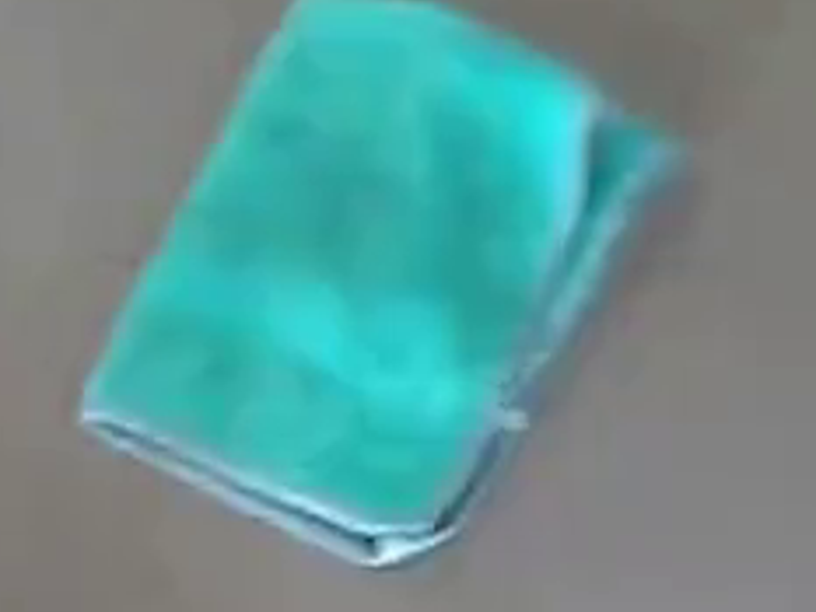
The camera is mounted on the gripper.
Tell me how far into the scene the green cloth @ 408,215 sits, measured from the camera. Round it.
It's 0.37 m away.
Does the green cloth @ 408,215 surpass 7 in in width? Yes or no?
No
